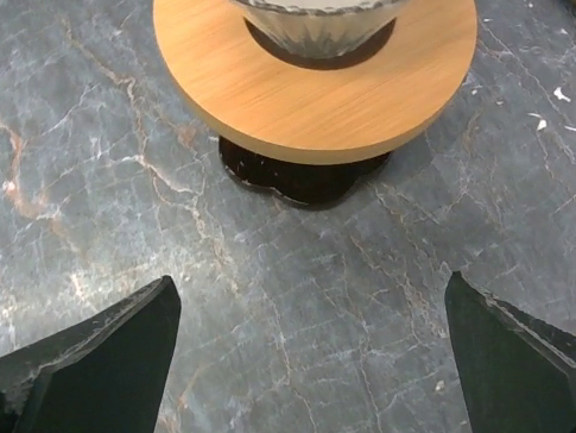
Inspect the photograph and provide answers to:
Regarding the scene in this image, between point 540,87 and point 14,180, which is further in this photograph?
point 540,87

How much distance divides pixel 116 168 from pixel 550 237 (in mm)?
230

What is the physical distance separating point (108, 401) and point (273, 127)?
103mm

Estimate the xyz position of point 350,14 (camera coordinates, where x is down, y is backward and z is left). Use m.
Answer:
(-0.048, -0.124, -0.015)

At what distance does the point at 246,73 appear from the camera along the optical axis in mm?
181

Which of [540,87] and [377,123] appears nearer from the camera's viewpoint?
[377,123]

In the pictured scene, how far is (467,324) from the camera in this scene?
126 mm

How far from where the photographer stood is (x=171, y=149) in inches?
10.89

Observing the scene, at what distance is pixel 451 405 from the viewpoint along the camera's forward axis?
23.3 cm

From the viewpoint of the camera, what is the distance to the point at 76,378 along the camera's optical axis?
3.45 inches

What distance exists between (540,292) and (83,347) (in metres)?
0.229

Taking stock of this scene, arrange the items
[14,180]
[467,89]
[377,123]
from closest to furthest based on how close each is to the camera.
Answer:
[377,123] → [14,180] → [467,89]

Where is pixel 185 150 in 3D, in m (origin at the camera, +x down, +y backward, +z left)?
(-0.035, -0.276, 0.053)

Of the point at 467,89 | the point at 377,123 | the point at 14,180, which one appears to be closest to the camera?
the point at 377,123

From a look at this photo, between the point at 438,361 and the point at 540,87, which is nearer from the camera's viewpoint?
the point at 438,361

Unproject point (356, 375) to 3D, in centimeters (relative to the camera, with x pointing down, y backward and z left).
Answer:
(7.4, -23.8, -3.3)

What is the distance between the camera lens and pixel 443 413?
0.232 meters

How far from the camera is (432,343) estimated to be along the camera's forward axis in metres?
0.243

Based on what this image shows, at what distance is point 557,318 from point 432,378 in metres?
0.072

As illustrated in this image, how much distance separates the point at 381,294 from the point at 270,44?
13.0 cm

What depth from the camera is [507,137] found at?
0.282 m

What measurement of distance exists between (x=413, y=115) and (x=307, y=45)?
1.76 inches

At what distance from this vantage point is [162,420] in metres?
0.230
